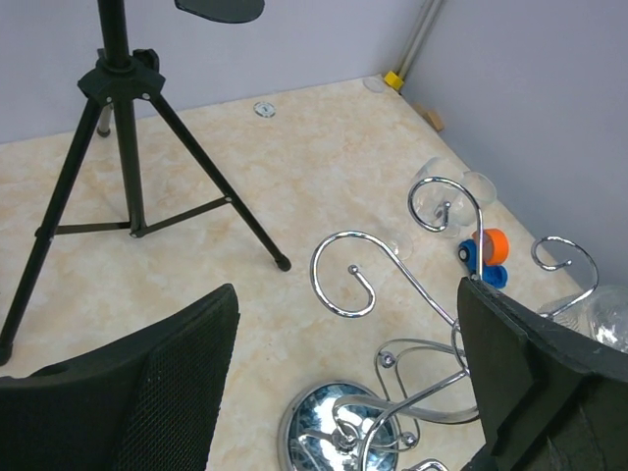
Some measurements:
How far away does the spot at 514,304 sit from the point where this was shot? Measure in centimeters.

I'd say 11.4 centimeters.

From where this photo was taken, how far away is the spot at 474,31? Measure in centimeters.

The spot at 474,31 sits about 84.1 centimeters away.

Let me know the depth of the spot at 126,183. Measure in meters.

Estimated at 0.501 meters.

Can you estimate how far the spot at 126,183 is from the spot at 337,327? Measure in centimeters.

It's about 32.2 centimeters.

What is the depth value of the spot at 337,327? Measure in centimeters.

The spot at 337,327 sits about 59.4 centimeters away.

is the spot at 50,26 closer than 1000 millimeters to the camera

Yes.

